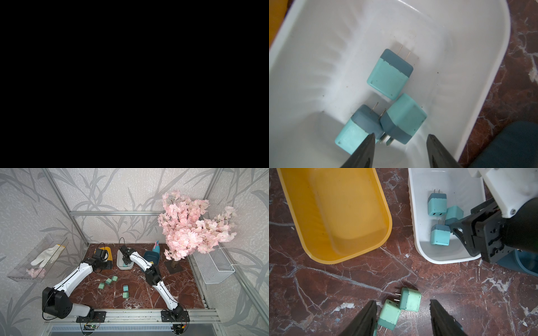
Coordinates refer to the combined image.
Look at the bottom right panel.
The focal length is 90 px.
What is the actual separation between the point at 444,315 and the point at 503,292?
0.331 metres

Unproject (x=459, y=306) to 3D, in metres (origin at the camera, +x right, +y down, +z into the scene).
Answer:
(0.153, 0.138, 0.254)

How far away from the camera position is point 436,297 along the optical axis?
0.816ft

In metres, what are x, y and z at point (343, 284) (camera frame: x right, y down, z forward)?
(-0.143, 0.075, 0.227)

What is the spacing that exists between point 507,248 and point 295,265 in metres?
0.408

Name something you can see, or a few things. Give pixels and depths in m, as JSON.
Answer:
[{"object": "marble table", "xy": [327, 284], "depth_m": 0.223}]

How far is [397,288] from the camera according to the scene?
240 millimetres

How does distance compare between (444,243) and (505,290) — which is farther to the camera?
(505,290)

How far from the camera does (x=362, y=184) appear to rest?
0.240 meters

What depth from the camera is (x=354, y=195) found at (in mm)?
237

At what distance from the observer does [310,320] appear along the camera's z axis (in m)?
0.216

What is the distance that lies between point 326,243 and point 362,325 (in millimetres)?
213

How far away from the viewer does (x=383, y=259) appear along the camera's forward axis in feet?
0.786

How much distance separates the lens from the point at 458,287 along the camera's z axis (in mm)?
257

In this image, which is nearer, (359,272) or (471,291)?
(359,272)

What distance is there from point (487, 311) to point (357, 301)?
1.149 ft

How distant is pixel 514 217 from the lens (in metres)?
0.110
